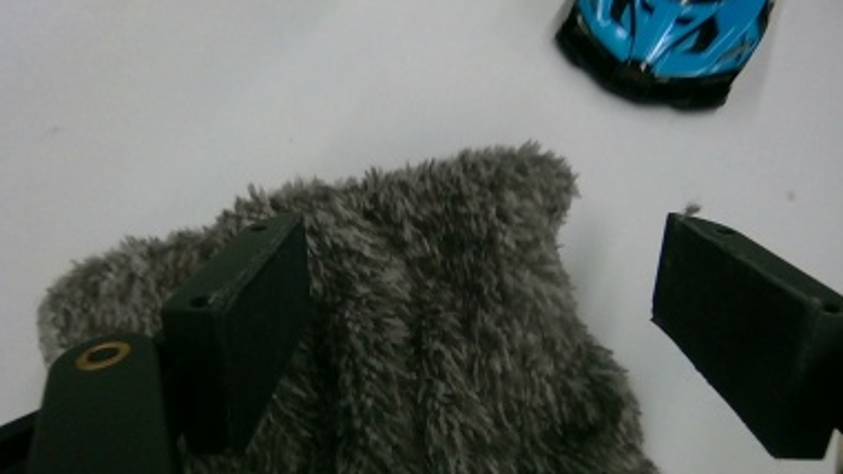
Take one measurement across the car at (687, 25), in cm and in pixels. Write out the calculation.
Actual size ≈ 7.2 cm
Opposite edges: (563, 25), (766, 25)
Apparent size = 766 − 563 = 203 px
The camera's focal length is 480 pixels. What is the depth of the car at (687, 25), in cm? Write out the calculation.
Distance = focal length × actual size ÷ apparent size = 480 × 7.2 ÷ 203 = 17.0 cm
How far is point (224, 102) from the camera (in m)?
0.173
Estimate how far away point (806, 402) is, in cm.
6.4
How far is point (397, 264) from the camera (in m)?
0.110
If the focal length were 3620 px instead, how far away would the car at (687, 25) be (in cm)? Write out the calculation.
Distance = focal length × actual size ÷ apparent size = 3620 × 7.2 ÷ 203 = 128.4 cm
